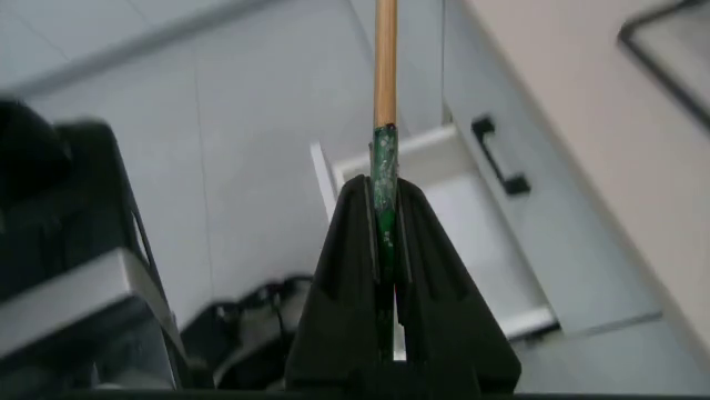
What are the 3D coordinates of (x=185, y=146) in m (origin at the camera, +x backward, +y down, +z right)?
(-1.453, -0.214, -0.674)

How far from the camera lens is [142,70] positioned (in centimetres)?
170.3

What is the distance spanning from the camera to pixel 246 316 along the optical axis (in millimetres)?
840

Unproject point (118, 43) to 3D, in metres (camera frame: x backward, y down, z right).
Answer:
(-1.679, -0.727, -1.101)

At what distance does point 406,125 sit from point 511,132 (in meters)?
0.61

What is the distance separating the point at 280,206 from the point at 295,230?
0.11 meters

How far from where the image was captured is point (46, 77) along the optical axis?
173.6cm

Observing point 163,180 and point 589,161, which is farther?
point 163,180

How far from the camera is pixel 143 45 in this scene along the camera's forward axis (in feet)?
5.61

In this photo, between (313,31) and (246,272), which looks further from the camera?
(313,31)

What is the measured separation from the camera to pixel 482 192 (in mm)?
696

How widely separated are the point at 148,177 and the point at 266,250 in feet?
2.15

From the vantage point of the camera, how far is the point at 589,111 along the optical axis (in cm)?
27.9

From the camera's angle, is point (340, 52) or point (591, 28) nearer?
point (591, 28)

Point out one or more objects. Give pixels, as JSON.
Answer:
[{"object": "drawer", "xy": [444, 222]}, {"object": "chopsticks", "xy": [385, 56]}]

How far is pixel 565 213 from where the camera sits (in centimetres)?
29.4

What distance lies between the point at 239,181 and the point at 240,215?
5.22 inches

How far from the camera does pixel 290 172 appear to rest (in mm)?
1277
